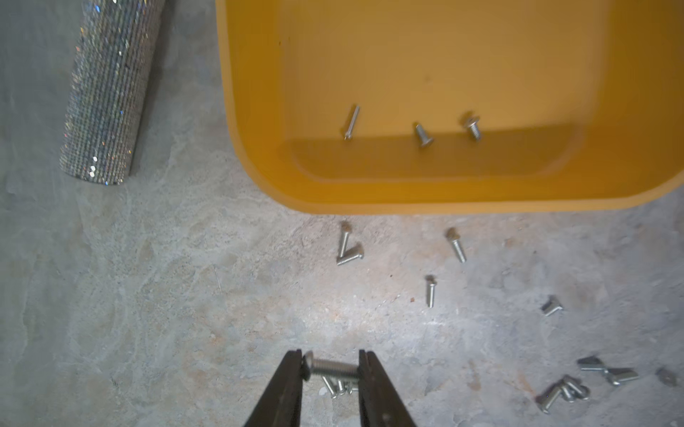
Need depth of the point at x=50, y=352 from the camera. (in centimeters)
23.6

Give me the difference in range between the point at x=522, y=359 and the glittery tube @ x=107, y=93, the first being farther. (in centimeters)
4.2

The point at x=527, y=263: less than 40 centimeters from camera? Yes or no?
yes

How far apart are the glittery tube @ x=107, y=93 and the point at x=296, y=101 in real space, point to point? (in centimeters)
12.4

